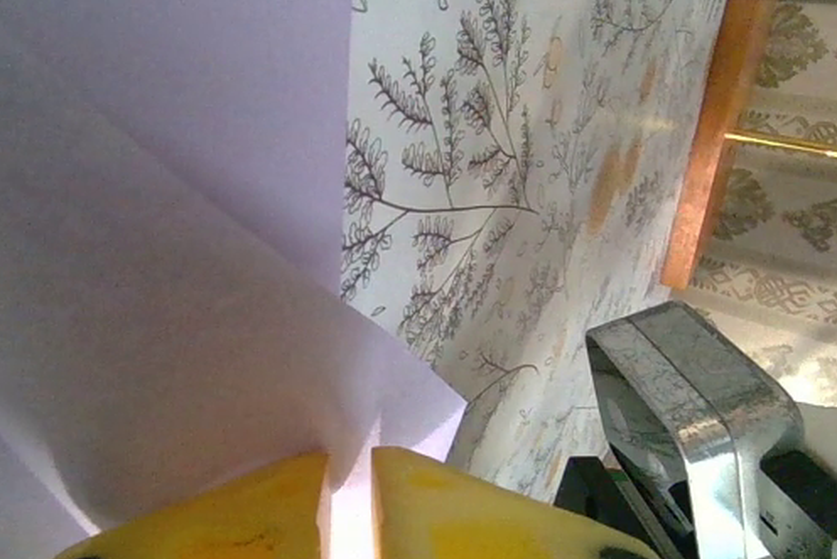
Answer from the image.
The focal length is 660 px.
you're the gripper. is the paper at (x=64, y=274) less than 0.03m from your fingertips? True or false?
False.
